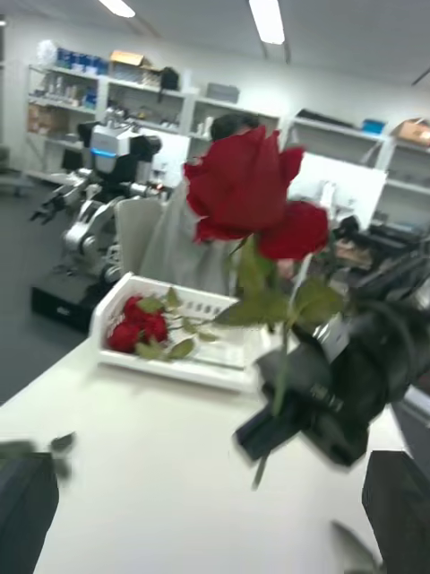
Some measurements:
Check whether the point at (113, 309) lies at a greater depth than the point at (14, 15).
no
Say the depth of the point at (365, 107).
roughly 4.76 meters
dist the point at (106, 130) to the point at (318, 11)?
roughly 3.11 meters
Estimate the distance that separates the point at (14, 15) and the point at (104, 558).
roughly 7.55 meters
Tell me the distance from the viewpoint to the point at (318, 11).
roughly 3.68 meters
